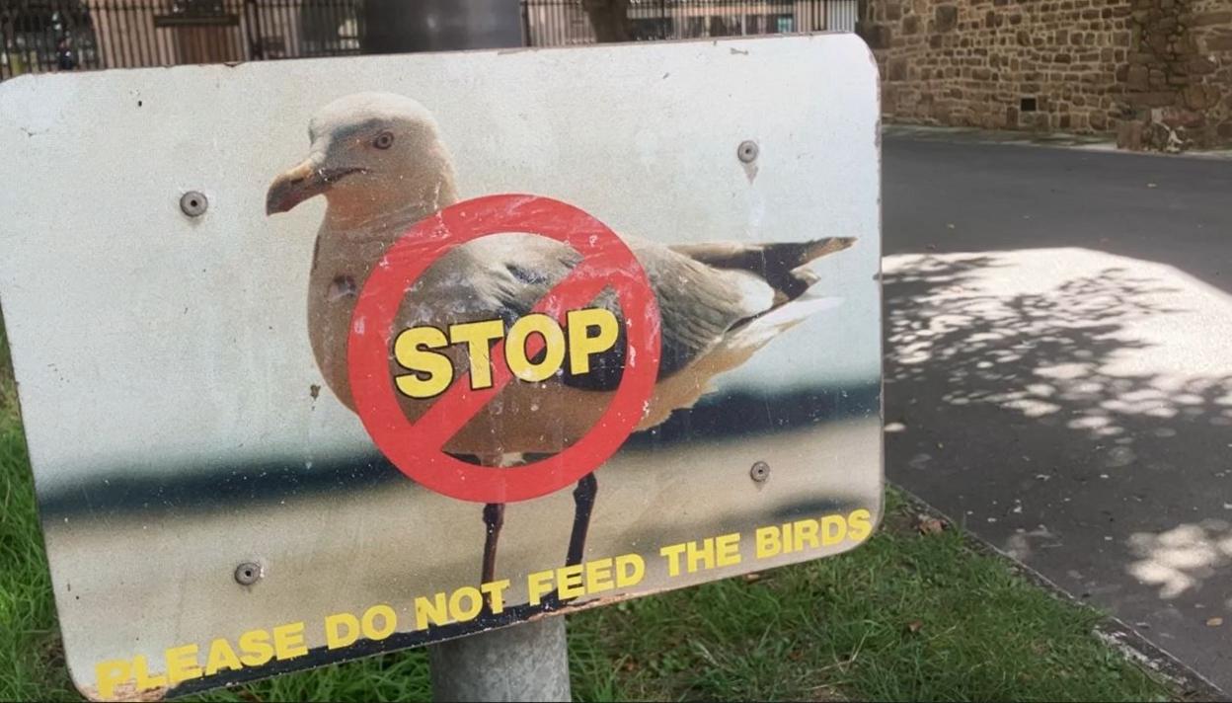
In the real world, how wide is the red prohibition circle at column 466, row 399?
=> 21.3 cm or so.
What is the true 3D distance from the red prohibition circle at column 466, row 399 to the yellow stop text at column 516, row 354?
=> About 4.5 cm.
Please estimate the real-world length of the yellow stop text at column 516, row 354, taking its longest visible dimension.
=> around 14.8 cm
